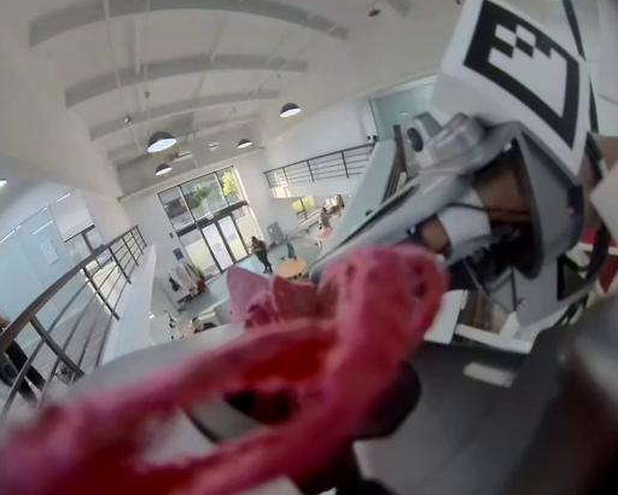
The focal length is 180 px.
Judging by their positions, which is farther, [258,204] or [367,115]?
[258,204]

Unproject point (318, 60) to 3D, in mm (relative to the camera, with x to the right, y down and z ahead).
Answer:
(354, -4683, 3207)

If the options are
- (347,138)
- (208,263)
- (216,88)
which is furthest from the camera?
(208,263)

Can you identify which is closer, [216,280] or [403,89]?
[403,89]

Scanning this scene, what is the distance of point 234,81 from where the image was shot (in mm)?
3091

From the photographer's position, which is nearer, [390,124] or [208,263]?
[390,124]

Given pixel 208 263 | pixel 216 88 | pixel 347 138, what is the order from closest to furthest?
1. pixel 216 88
2. pixel 347 138
3. pixel 208 263

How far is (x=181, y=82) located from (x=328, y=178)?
15.292 feet

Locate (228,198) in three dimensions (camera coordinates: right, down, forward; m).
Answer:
(-3.390, -2.043, 7.001)

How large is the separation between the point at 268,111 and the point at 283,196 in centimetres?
339.4

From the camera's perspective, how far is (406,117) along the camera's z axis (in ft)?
13.34

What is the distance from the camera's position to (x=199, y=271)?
6.44 meters

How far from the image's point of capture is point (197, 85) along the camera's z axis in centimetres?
258.6

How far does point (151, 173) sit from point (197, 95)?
332.6 centimetres

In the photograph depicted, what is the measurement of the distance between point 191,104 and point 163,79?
147.4 cm

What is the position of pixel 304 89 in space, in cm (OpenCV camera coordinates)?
(-2.7, -442.0, 400.3)

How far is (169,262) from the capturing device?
18.404 feet

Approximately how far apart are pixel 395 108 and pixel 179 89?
559.9cm

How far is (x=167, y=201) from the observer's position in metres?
5.31

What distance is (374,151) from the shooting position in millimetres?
3152

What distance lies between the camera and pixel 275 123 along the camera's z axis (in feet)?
17.78

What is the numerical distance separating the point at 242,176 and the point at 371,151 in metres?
5.28

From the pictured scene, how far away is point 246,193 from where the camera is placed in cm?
726.3
